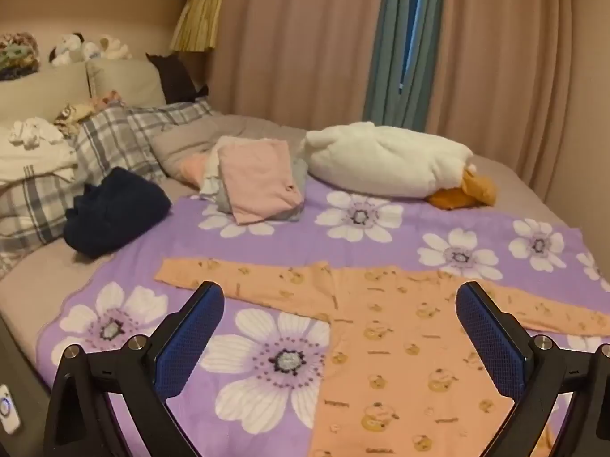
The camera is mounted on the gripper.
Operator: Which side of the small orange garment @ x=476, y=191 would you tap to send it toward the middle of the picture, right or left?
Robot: right
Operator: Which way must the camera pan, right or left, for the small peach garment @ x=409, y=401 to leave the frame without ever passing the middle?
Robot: left
